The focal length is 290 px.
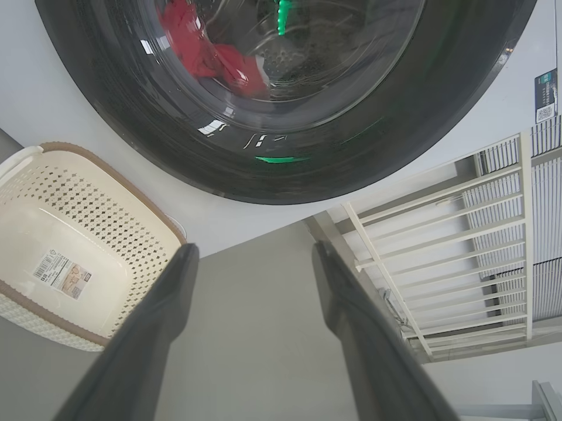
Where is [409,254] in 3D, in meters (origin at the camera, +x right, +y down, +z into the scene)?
(0.853, 0.295, 1.956)

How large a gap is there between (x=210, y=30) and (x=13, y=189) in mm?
368

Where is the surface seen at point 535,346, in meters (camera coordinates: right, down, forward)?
(2.303, 1.230, 2.605)

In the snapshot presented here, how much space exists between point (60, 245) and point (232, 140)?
356 millimetres

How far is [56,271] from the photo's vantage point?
17.07 inches

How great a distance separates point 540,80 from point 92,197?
2.189 ft

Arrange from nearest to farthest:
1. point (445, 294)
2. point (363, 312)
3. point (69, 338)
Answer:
point (363, 312) → point (69, 338) → point (445, 294)

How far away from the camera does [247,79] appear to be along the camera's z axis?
1.460 feet

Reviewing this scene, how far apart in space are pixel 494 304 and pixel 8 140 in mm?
3018

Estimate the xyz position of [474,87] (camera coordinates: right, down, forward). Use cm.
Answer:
(20.6, -13.1, 32.2)

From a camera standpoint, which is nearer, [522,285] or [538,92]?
[538,92]

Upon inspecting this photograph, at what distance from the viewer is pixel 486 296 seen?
2.235 m

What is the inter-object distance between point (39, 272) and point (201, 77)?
396mm

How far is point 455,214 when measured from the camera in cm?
174.0

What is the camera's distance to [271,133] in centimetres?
41.6

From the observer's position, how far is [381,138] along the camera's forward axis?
37.5cm

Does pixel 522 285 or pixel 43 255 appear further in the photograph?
pixel 522 285

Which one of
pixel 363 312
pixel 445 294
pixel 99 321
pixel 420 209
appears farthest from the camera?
pixel 445 294

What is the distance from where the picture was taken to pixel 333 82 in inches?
15.96

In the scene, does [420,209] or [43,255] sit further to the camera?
[420,209]

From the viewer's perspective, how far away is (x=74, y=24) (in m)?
0.300

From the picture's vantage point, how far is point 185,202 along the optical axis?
0.509 meters

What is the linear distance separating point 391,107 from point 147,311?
1.199 ft
